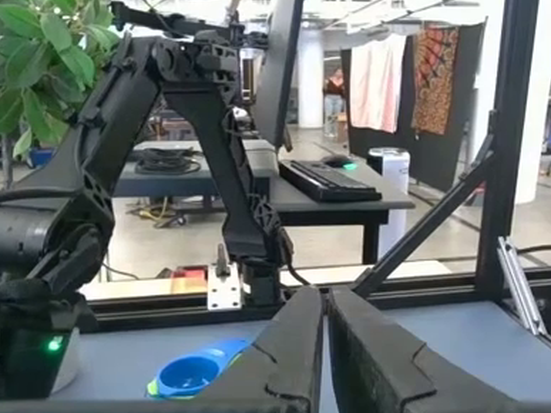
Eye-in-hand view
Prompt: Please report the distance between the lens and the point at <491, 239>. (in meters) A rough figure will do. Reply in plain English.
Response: The z-distance from the camera to the point at <491, 239> is 0.69 meters.

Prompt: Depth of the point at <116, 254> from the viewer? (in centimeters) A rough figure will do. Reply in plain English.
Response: In this image, the depth of the point at <116, 254> is roughly 316 centimeters.

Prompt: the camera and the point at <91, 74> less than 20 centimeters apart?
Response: no

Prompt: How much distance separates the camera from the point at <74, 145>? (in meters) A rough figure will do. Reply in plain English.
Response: From where the picture was taken, the point at <74, 145> is about 0.37 meters away.

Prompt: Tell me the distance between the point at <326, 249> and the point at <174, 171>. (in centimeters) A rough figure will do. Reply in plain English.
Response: The point at <326, 249> and the point at <174, 171> are 201 centimeters apart.

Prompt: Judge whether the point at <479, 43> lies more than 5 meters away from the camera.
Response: no

